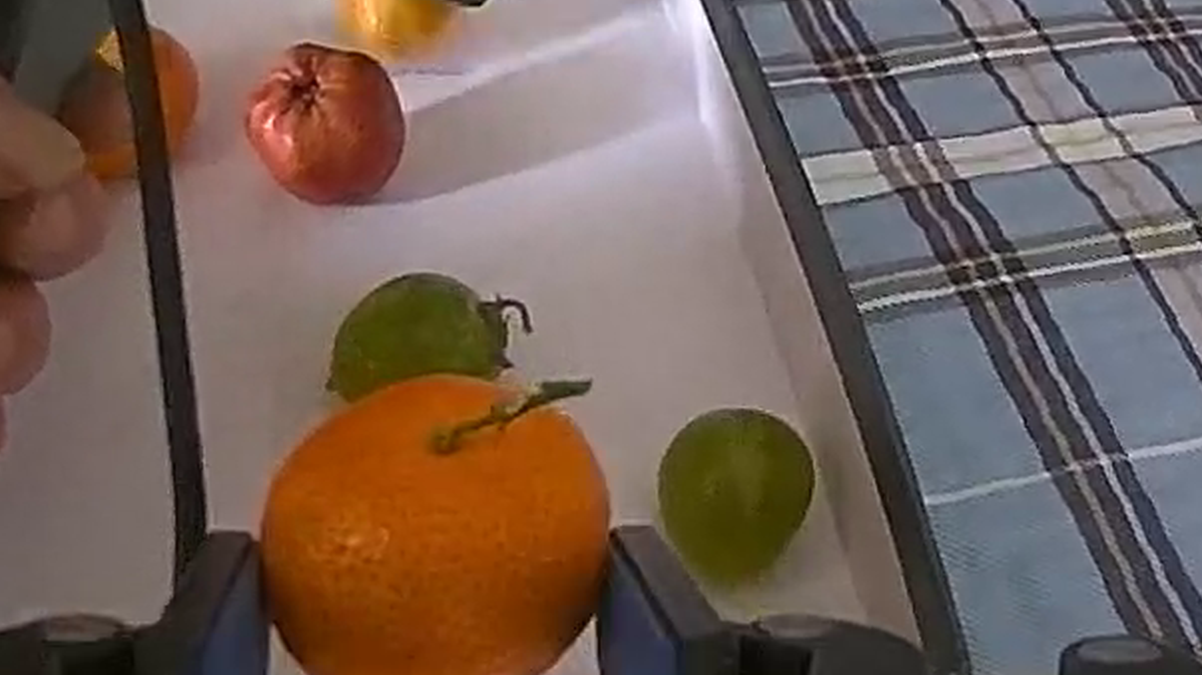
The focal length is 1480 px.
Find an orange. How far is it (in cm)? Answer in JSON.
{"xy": [433, 544], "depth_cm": 12.6}
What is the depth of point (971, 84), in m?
0.343
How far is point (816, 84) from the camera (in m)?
0.350
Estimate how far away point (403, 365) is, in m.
0.269
